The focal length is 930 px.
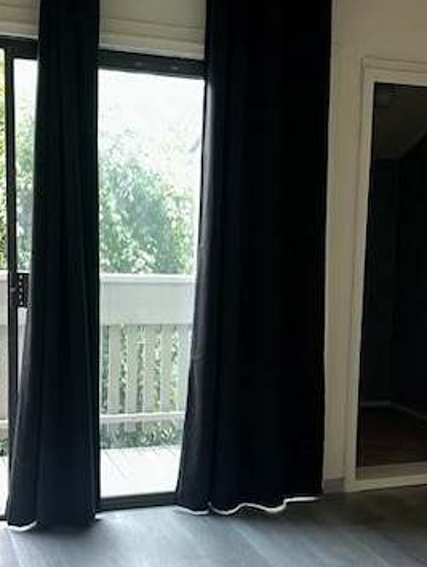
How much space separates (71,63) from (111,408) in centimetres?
151

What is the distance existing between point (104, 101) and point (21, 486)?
1.65 m

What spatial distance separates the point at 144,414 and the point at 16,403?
62cm

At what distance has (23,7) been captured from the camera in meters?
3.87

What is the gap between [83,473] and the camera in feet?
12.8

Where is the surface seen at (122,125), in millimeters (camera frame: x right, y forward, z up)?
(-382, 4099, 670)

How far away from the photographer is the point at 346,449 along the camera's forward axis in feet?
14.7

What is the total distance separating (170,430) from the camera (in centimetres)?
433

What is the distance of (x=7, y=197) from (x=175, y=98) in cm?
86

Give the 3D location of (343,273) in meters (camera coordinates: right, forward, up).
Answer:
(0.62, 4.39, 0.04)

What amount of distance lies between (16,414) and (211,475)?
877mm

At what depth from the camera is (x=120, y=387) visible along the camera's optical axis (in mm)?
4265

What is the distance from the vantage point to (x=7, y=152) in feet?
13.0

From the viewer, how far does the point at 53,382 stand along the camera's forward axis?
381cm

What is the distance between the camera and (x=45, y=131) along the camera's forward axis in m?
3.78

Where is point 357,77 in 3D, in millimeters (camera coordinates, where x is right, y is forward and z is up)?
(674, 4360, 953)

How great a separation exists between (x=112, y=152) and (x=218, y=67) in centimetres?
57

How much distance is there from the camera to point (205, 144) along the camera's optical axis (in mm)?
4026
